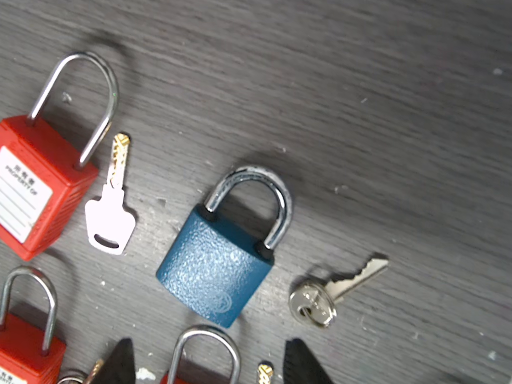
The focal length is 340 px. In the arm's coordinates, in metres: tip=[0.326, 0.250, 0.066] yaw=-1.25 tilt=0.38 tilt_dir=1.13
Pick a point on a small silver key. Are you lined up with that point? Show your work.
Small silver key: at (335, 291)
Where the gripper would land: (238, 280)
Gap right in the picture ≈ 0.037 m
Gap up in the picture ≈ -0.006 m
Picture right, in the arm's axes = (cos(yaw), sin(yaw)) = (cos(-1.25), sin(-1.25)) = (0.315, -0.949)
Picture up, in the arm's axes = (-sin(yaw), cos(yaw)) = (0.949, 0.315)
Move = gap right × picture right + gap up × picture up = 0.037 × (0.315, -0.949) + (-0.006) × (0.949, 0.315) = (0.006, -0.037) m
New position = tip + move = (0.326, 0.250) + (0.006, -0.037) = (0.332, 0.213) m
Distance to move = √(0.006² + (-0.037)²) = 0.037 m
Lined up (within 0.02 m)? 0.037 ≥ 0.02, so no
